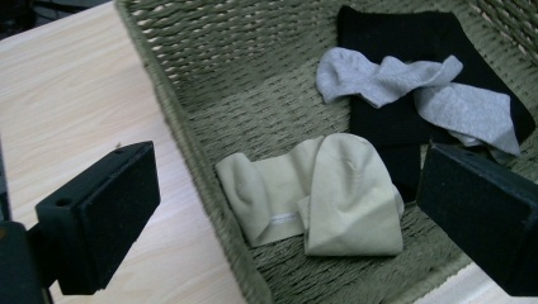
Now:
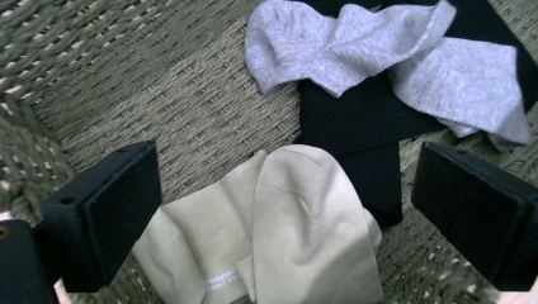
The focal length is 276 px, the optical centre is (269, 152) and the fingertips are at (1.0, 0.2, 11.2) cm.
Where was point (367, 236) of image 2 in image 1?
[393, 201]
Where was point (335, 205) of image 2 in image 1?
[372, 173]
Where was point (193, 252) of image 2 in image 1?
[265, 194]
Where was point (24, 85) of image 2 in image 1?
[179, 75]
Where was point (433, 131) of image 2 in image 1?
[446, 140]
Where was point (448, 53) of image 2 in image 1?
[458, 92]
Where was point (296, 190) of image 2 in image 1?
[346, 156]
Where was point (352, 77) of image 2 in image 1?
[388, 97]
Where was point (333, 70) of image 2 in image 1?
[376, 90]
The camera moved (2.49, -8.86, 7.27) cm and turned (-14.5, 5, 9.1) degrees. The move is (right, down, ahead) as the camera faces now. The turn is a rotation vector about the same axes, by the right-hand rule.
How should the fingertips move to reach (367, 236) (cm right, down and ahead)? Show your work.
Same point in image 1: (393, 201)
Lens distortion: small
With the camera's turn undone = (393, 201) rotated by (14.5, -5, -9.1) degrees = (365, 113)
Shift in y = 113 - 236 = -123 px
Pixels from centre = 113 - 152 = -39 px
Depth = (focal length · move down - pixels from centre · move ahead) / shift = (276 · (-8.86) - (-39) · 7.27) / (-123) = (-2445.36 - (-283.53)) / (-123) = -2161.83 / (-123) = 17.6 cm
Right of the camera = (x - centre x) · depth / focal length = (367 - 269) · 17.6 / 276 = 6.2 cm
Down from the camera = (y - centre y) · depth / focal length = (236 - 152) · 17.6 / 276 = 5.4 cm
From the fingertips = (right, down, depth) - fingertips = (6.2, 5.4, 17.6) - (1.0, 0.2, 11.2) = (5.2, 5.2, 6.4) cm
Between the fingers? no
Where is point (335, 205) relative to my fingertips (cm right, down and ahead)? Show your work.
Same point in image 1: (372, 173)
Lens distortion: small
With the camera's turn undone = (372, 173) rotated by (14.5, -5, -9.1) degrees = (344, 89)
Shift in y = 89 - 205 = -116 px
Pixels from centre = 89 - 152 = -63 px
Depth = (focal length · move down - pixels from centre · move ahead) / shift = (276 · (-8.86) - (-63) · 7.27) / (-116) = (-2445.36 - (-458.01)) / (-116) = -1987.35 / (-116) = 17.1 cm
Right of the camera = (x - centre x) · depth / focal length = (335 - 269) · 17.1 / 276 = 4.1 cm
Down from the camera = (y - centre y) · depth / focal length = (205 - 152) · 17.1 / 276 = 3.3 cm
From the fingertips = (right, down, depth) - fingertips = (4.1, 3.3, 17.1) - (1.0, 0.2, 11.2) = (3.1, 3.1, 5.9) cm
Between the fingers? no
